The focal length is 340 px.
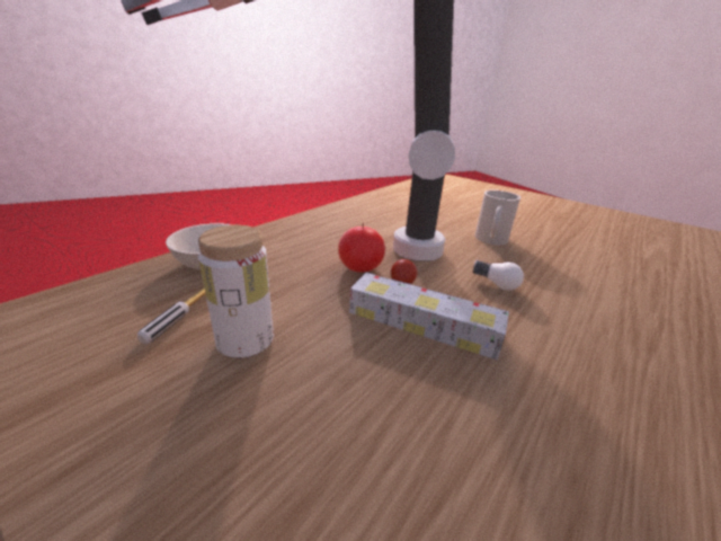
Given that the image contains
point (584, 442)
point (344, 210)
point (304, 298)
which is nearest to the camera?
point (584, 442)

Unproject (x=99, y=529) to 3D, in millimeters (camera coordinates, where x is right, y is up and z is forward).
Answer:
(-181, -180, 237)

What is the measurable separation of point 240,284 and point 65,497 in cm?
20.3

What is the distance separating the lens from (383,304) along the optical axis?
0.443 meters

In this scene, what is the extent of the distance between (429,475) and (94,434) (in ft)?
0.957

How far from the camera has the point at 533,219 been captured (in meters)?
0.867

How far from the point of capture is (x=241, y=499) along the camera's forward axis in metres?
0.258

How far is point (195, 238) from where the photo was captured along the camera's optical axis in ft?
1.960

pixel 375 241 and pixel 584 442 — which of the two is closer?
pixel 584 442

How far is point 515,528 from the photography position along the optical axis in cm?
25.1

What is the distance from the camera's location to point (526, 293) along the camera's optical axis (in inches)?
21.43

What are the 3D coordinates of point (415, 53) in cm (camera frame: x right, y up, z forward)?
(8.1, 32.2, 50.7)

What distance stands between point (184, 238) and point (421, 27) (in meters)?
0.492

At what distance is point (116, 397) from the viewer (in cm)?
33.3

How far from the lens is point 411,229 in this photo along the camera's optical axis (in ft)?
2.038

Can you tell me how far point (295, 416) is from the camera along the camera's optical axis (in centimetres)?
32.5

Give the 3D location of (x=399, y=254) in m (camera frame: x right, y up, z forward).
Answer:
(0.072, 0.030, 0.635)

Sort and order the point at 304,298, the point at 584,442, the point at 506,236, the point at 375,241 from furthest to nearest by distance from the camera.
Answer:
1. the point at 506,236
2. the point at 375,241
3. the point at 304,298
4. the point at 584,442

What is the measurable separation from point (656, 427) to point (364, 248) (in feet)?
1.291

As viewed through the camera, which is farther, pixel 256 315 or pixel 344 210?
pixel 344 210

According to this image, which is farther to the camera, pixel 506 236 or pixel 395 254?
pixel 506 236

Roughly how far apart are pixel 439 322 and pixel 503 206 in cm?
36.6

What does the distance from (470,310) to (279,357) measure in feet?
0.777
